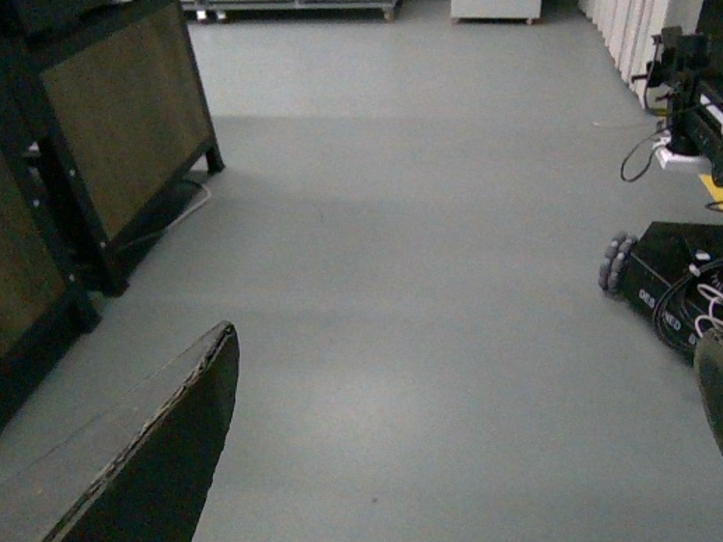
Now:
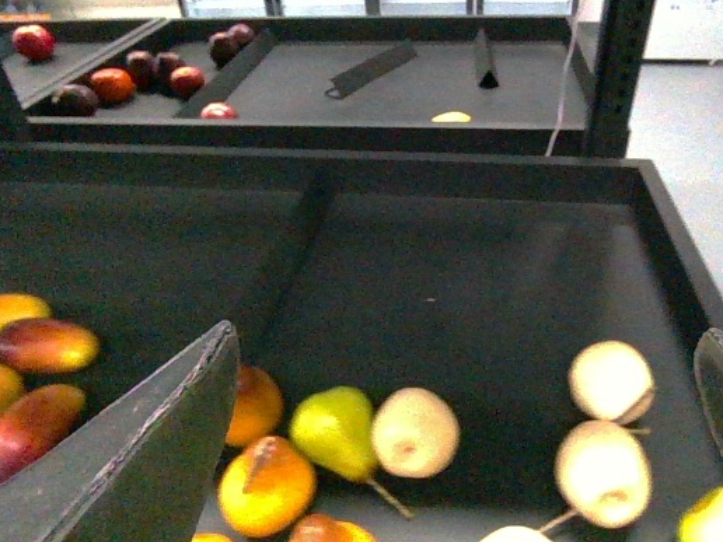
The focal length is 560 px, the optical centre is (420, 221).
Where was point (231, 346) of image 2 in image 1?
on the gripper
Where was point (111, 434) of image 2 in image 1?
on the gripper
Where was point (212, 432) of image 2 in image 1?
on the gripper
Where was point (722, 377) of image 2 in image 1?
on the gripper
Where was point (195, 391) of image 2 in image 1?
on the gripper
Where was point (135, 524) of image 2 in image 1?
on the gripper
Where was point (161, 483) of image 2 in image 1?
on the gripper
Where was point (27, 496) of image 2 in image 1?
on the gripper
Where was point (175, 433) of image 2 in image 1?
on the gripper
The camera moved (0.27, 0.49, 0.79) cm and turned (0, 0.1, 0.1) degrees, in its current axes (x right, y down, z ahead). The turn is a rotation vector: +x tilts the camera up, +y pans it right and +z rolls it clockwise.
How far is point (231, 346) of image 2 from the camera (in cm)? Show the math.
In image 1: it moves with the camera, so can't triangulate
Depth ≈ 9.6 cm
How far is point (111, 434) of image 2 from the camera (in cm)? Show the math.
In image 1: it moves with the camera, so can't triangulate
Depth ≈ 7.0 cm
